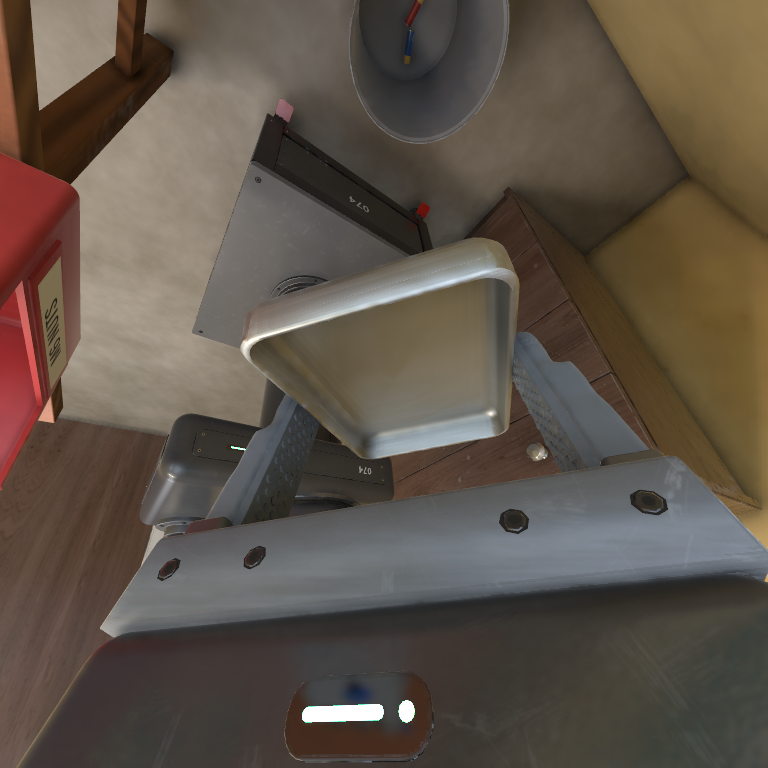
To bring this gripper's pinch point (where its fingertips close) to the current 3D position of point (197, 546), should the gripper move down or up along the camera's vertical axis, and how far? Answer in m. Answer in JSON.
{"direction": "down", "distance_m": 0.038}

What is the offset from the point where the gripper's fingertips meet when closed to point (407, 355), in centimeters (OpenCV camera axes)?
(0.0, -1.1, -0.8)

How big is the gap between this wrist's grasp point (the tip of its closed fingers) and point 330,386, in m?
0.036

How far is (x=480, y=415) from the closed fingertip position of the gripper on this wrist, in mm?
71

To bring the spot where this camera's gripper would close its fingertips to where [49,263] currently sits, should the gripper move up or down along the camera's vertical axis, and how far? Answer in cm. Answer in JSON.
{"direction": "up", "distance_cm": 5.9}

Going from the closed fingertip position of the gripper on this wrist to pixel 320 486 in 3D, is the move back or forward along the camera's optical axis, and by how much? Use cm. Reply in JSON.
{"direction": "forward", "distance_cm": 32.6}

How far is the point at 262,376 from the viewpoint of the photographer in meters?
1.585

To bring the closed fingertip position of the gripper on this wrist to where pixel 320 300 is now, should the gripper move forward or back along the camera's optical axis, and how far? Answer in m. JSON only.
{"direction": "back", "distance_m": 0.051}

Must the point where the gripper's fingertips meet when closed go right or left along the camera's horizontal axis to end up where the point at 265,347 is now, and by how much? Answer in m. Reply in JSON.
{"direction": "left", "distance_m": 0.053}

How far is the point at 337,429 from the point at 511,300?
10.8 centimetres

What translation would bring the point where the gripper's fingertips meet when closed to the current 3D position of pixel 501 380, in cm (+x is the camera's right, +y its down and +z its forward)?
(4.4, 0.0, 0.1)

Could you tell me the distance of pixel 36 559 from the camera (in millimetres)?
1445

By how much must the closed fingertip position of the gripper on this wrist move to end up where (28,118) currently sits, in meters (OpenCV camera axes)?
(-0.187, -0.130, 0.014)

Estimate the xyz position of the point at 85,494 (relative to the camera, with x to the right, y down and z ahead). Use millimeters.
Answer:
(-1451, 537, 1641)

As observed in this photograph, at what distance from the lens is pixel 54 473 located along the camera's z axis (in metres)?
1.614

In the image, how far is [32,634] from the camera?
134.0cm

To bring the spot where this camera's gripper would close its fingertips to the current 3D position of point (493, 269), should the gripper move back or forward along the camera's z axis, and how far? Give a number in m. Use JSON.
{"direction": "back", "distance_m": 0.063}

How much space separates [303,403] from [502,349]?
8.5 centimetres

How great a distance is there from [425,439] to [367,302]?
127 mm

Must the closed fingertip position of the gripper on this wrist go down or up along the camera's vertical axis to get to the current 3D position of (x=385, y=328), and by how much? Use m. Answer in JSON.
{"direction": "up", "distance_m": 0.019}
